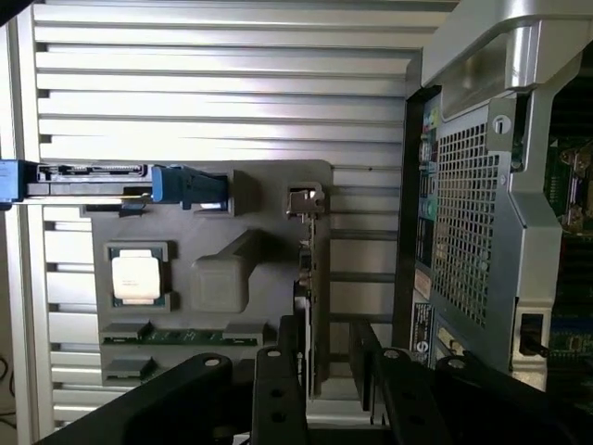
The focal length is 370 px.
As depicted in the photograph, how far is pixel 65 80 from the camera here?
329 millimetres

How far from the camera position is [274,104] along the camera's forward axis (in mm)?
325

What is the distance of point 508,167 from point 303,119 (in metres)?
0.192

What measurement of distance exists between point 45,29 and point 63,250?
0.661ft

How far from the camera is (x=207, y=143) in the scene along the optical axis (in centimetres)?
33.1

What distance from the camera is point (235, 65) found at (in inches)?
12.70

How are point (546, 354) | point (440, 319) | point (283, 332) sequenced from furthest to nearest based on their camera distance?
point (440, 319), point (546, 354), point (283, 332)

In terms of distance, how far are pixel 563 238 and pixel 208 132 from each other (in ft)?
1.057

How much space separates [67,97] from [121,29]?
80 millimetres

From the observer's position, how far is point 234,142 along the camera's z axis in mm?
330

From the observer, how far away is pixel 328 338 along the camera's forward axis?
1.131 feet

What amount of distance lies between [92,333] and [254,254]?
198 mm

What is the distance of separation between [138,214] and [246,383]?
0.268 m

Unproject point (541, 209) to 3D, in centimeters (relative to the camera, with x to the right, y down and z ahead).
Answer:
(11.2, -0.8, 16.5)

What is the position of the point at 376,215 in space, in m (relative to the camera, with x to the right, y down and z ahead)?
(0.073, -0.010, 0.332)

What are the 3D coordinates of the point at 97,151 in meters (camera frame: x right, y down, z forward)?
(-0.184, -0.070, 0.336)

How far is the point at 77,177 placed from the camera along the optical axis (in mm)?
179

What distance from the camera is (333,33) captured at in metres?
0.315

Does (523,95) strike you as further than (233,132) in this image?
No

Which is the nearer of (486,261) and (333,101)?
(486,261)

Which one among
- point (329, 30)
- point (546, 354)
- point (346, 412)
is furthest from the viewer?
point (346, 412)

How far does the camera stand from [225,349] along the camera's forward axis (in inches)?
13.04
